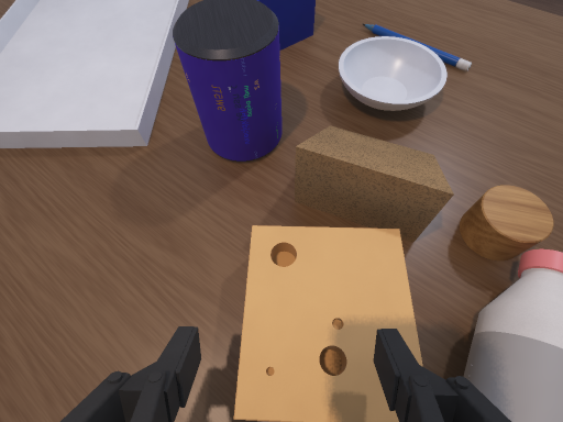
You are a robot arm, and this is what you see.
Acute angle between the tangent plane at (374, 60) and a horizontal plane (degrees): 44°
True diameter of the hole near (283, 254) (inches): 0.7 inches
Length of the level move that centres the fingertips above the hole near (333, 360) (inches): 1.0 inches
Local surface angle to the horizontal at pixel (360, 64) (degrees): 46°
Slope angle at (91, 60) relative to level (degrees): 0°
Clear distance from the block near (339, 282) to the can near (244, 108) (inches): 3.4 inches
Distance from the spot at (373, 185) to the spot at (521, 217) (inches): 4.3 inches
